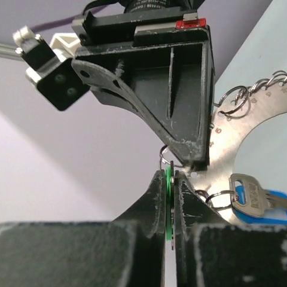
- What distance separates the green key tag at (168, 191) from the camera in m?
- 0.110 m
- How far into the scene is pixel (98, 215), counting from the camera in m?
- 0.707 m
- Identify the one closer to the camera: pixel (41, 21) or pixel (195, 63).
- pixel (195, 63)
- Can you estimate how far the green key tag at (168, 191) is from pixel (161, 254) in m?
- 0.057 m
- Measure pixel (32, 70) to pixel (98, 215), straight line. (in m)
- 0.547 m
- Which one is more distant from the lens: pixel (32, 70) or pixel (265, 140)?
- pixel (265, 140)
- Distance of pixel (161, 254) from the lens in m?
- 0.054 m
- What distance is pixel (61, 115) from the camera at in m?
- 0.821 m
